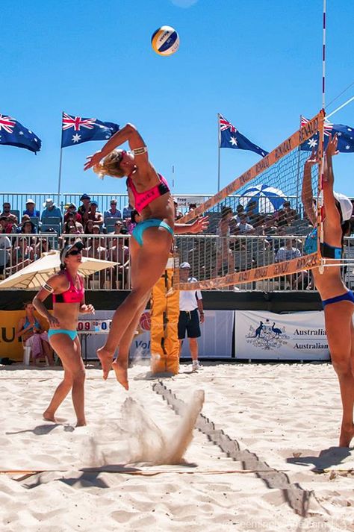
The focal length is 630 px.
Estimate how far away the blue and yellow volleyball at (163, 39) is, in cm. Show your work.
Opposite edges: (165, 25), (165, 56)
True span ≈ 31.3 cm
Span in pixels = 56 − 25 = 31 px
Distance = focal length × true span ÷ span in pixels = 630 × 31.3 ÷ 31 = 636.1 cm
